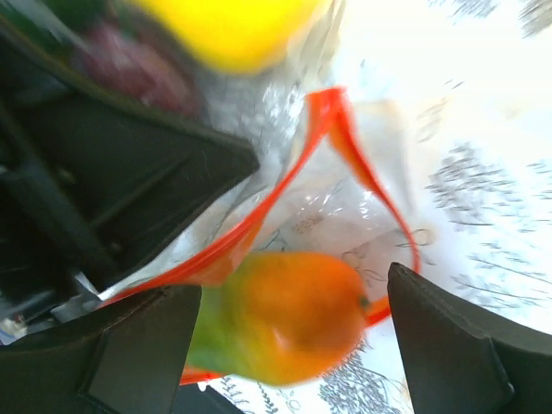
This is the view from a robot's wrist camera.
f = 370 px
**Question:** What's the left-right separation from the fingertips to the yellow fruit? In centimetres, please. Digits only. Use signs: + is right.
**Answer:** -2.0

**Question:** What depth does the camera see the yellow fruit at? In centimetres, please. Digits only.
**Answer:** 12.7

